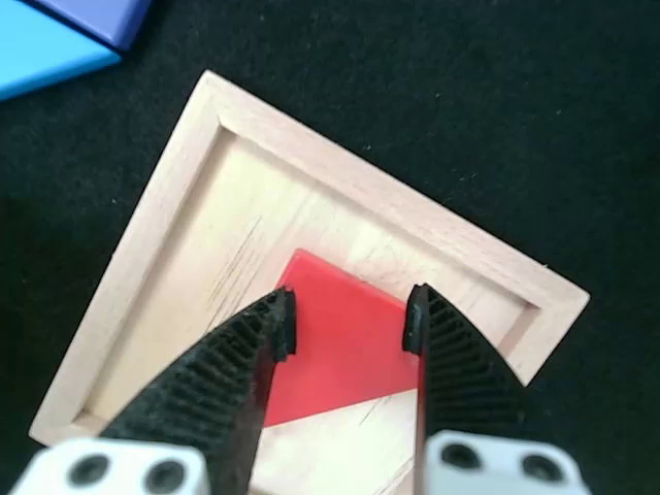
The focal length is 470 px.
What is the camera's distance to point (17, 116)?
0.13 meters

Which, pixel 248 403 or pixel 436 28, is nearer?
pixel 248 403

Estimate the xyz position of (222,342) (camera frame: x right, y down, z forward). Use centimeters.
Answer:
(-2.3, 2.3, 10.4)

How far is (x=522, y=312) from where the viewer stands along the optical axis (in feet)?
0.47

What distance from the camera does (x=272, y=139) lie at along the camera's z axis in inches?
4.95

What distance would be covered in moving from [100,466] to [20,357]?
0.09 meters

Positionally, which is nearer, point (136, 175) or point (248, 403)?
point (248, 403)

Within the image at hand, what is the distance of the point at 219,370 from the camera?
0.315ft

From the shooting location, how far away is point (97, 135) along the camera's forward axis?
12.8 cm

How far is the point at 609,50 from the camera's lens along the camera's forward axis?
128mm

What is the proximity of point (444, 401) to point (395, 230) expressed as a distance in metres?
0.06

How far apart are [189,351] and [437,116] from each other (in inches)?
3.50

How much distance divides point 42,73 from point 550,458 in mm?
143

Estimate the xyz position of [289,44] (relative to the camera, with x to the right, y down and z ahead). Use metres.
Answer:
(-0.009, -0.052, 0.125)

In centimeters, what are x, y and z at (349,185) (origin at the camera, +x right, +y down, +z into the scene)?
(0.7, -1.5, 12.9)

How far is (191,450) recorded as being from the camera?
0.08 metres

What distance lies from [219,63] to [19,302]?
0.09 m

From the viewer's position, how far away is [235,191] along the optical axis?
13.1cm

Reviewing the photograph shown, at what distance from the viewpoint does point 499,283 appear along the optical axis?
0.452ft

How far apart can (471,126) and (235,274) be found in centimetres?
7.9
